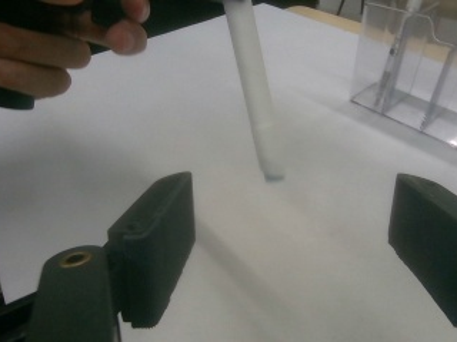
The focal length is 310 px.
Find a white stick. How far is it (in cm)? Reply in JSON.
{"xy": [252, 90], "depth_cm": 14.7}
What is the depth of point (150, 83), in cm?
38.3
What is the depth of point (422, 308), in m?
0.181
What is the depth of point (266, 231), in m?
0.223
